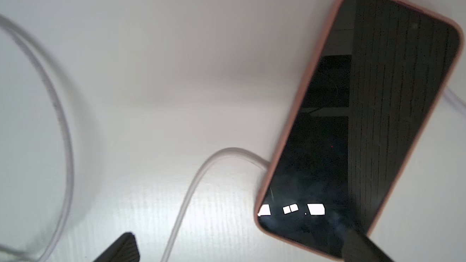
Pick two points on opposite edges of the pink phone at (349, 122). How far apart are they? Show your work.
True size ≈ 8.1 cm
Edges: (295, 99), (412, 149)
Size in pixels = √((412 - 295)² + (149 - 99)²) = 127 px
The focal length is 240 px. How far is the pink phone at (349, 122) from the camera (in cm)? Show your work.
Distance from the camera = focal length · true size / size in pixels = 240 · 8.1 / 127 = 15.3 cm
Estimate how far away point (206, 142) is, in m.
0.162
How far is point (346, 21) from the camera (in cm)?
13.7
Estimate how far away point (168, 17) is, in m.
0.152
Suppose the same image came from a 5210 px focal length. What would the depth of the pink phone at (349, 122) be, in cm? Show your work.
Distance from the camera = focal length · true size / size in pixels = 5210 · 8.1 / 127 = 332.3 cm
